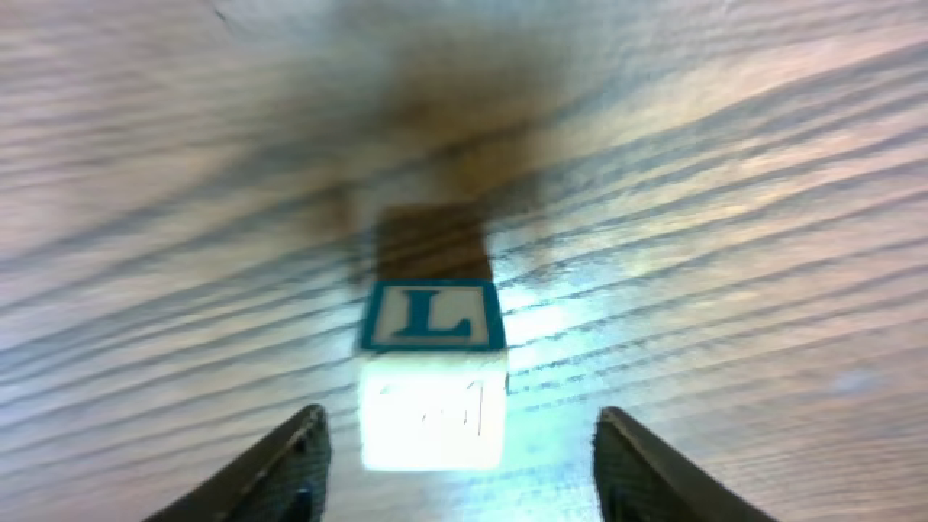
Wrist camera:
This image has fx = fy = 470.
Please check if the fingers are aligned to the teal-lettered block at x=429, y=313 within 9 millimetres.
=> No
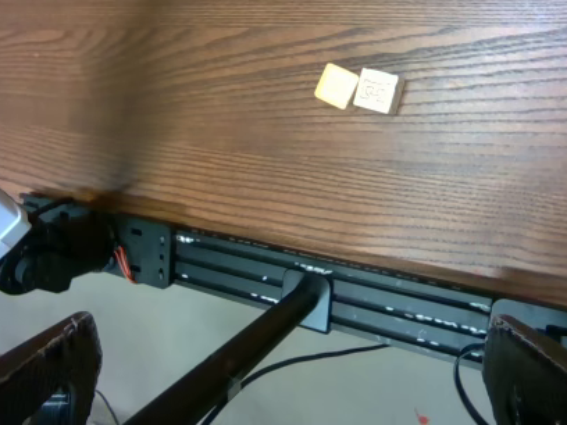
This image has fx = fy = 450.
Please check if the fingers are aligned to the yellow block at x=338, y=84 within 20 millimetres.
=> No
